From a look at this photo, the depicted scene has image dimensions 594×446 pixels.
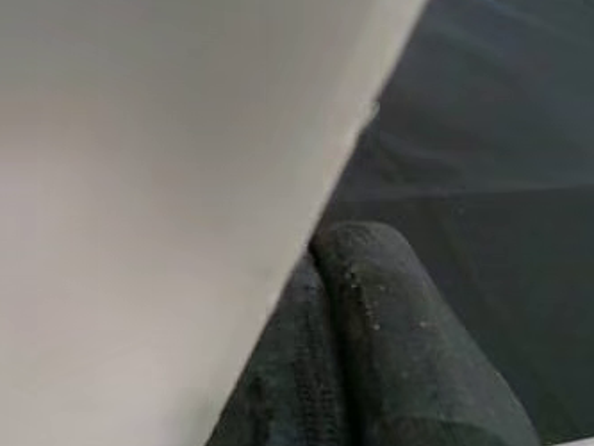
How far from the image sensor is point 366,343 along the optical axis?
6.9 cm

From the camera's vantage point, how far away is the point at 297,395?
6.6cm

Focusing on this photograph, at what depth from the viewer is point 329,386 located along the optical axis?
67 millimetres

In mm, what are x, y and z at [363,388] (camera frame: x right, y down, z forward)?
(6, 15, 66)

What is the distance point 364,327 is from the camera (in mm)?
70

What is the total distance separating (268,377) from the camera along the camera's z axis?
0.218 feet

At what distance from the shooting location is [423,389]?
0.06 metres

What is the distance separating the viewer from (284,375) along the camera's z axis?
0.218 ft

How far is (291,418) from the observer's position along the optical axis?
6.4 centimetres

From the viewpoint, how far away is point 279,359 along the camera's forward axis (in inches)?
2.67
